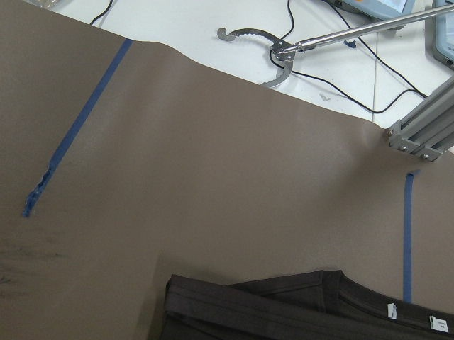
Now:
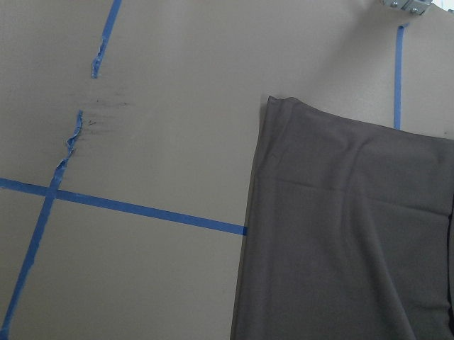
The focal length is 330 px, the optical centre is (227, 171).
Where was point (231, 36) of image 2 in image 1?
[209, 173]
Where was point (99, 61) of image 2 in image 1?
[37, 195]
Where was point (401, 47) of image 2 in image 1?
[411, 199]
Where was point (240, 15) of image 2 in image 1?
[223, 148]
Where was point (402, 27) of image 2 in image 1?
[411, 174]
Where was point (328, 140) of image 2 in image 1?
[319, 323]
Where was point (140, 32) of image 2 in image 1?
[98, 160]
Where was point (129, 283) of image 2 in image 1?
out of view
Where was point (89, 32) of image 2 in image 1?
[34, 156]
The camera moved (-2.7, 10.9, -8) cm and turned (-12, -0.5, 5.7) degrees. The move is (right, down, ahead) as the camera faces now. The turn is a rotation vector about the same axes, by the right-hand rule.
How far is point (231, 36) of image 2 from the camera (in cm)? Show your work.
In image 1: (209, 173)
Lens distortion: small
Corrected for the turn = (209, 173) rotated by (12, 0.5, -5.7) degrees = (208, 105)
Shift in y = 105 - 36 = 69 px
Pixels from centre = 105 - 171 = -66 px
Depth = (focal length * move down - pixels from centre * move ahead) / shift = (330 * 10.9 - (-66) * (-8)) / 69 = (3597 - 528) / 69 = 3069 / 69 = 44.5 cm
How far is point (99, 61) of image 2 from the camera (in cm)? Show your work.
In image 1: (37, 195)
Lens distortion: small
Corrected for the turn = (37, 195) rotated by (12, 0.5, -5.7) degrees = (41, 144)
Shift in y = 144 - 61 = 83 px
Pixels from centre = 144 - 171 = -27 px
Depth = (focal length * move down - pixels from centre * move ahead) / shift = (330 * 10.9 - (-27) * (-8)) / 83 = (3597 - 216) / 83 = 3381 / 83 = 40.7 cm
